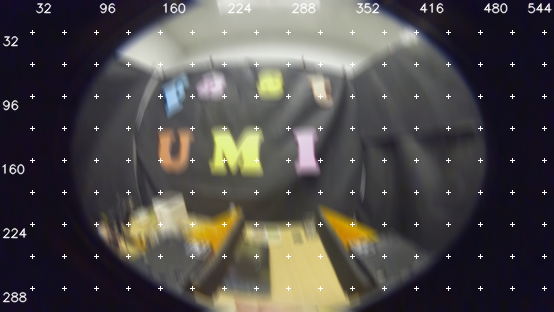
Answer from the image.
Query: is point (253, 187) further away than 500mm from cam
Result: Yes
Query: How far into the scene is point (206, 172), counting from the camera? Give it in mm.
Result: 871mm
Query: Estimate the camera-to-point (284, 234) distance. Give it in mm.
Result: 668mm
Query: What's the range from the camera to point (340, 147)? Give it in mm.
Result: 950mm
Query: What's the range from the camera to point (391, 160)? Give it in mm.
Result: 654mm
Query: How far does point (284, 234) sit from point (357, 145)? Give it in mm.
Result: 868mm
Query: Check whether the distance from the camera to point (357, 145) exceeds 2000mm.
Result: No
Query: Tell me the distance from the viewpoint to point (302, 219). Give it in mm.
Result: 897mm
